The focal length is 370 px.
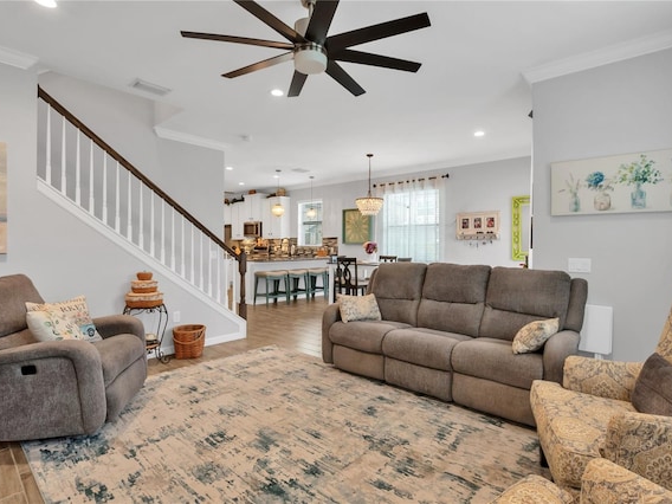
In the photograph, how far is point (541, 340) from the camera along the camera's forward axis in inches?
100

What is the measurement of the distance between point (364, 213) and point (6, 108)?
5.19 metres

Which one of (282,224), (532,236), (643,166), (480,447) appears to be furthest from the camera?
(282,224)

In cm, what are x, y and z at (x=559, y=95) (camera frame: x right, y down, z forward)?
(199, -140, 329)

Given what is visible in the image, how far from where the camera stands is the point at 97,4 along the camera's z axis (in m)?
2.49

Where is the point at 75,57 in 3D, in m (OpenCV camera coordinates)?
(-2.24, -1.67, 3.24)

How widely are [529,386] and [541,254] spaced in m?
1.45

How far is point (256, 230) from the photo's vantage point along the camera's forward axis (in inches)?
431

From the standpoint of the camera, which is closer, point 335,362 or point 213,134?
point 335,362

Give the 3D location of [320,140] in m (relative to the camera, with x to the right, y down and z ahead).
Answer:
(-0.24, -1.70, 5.66)

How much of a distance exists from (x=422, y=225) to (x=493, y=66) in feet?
14.7

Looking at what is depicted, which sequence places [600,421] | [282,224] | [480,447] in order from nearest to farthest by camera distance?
[600,421], [480,447], [282,224]

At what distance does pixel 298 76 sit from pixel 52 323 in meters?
2.41

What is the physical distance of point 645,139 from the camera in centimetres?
292

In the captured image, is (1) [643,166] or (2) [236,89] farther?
(2) [236,89]

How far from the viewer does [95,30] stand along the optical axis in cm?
282

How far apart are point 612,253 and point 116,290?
4.64 meters

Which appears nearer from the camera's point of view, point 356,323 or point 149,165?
point 356,323

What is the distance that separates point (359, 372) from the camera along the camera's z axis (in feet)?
11.4

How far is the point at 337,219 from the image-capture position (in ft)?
30.3

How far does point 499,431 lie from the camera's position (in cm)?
245

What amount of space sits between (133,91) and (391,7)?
9.36ft

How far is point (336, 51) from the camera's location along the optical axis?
2332mm
